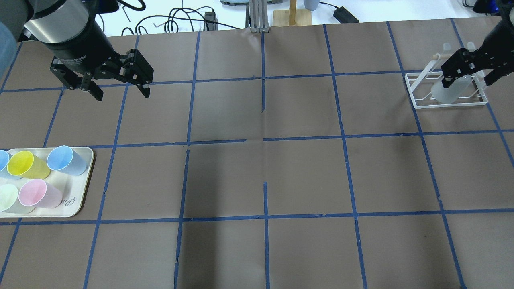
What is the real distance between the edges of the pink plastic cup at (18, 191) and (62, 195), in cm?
9.9
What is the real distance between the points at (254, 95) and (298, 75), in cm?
17.1
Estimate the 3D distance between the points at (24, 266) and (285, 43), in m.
1.062
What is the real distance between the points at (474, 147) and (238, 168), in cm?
70.6
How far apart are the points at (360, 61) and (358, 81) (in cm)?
9.0
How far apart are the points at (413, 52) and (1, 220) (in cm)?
142.5
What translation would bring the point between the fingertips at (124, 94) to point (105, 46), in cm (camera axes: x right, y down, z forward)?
3.1, -4.8, -12.2
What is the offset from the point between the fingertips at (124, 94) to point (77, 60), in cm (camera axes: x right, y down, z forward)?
0.2, -2.2, -14.1
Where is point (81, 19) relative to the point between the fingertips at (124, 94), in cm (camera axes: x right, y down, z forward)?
2.7, -6.6, -17.3
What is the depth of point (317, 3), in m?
1.175
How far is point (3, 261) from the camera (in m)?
0.772
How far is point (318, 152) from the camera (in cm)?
85.7
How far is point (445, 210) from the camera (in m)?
0.769
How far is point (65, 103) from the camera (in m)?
0.987
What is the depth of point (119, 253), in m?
0.769
